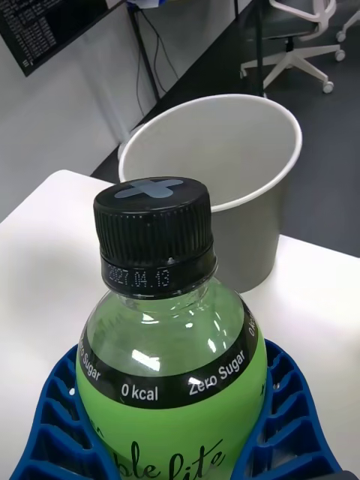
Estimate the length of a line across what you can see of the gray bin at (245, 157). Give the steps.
Real size ≈ 20.8 cm
Edges: (169, 110), (280, 221)
Size in pixels = sqrt((280 - 169)^2 + (221 - 110)^2) = 157 px
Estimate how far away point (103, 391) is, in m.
0.095
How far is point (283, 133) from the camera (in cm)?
35.0
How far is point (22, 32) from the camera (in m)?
1.083
